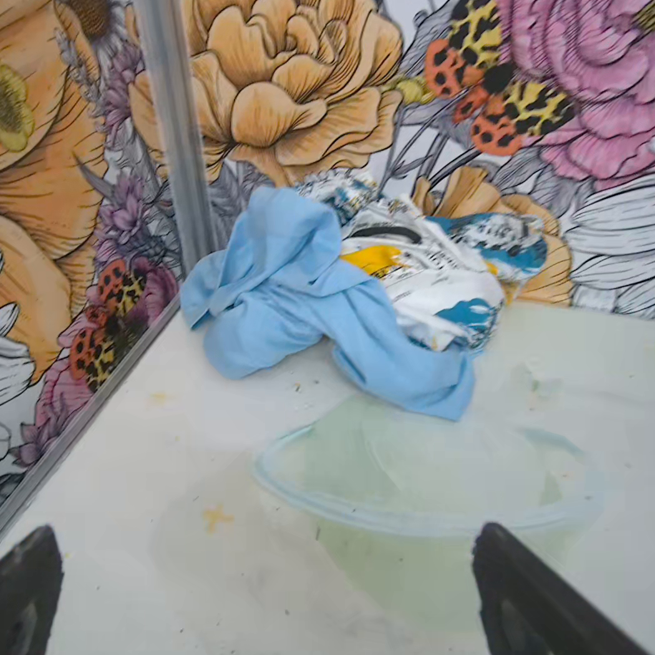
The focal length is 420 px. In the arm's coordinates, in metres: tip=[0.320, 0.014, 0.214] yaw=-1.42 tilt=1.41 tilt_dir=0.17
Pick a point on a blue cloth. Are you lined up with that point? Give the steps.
Blue cloth: pixel (279, 291)
Where the gripper would land if lowered vertically: below the image
Error right in the image ≈ 0.001 m
Error up in the image ≈ 0.287 m
Image right, in the arm's axes = (cos(yaw), sin(yaw)) = (cos(-1.42), sin(-1.42)) = (0.150, -0.989)
Image up, in the arm's axes = (-sin(yaw), cos(yaw)) = (0.989, 0.150)
Move = error right × image right + error up × image up = 0.001 × (0.150, -0.989) + 0.287 × (0.989, 0.150) = (0.284, 0.042) m
Goal = tip + move = (0.320, 0.014) + (0.284, 0.042) = (0.604, 0.056) m
Distance to move = √(0.284² + 0.042²) = 0.287 m
Lined up (within 0.02 m)? 0.287 ≥ 0.02, so no
